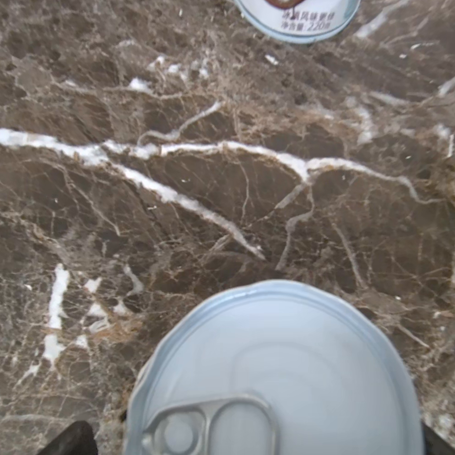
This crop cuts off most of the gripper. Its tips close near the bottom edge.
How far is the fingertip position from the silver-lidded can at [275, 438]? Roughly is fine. about 1 inch
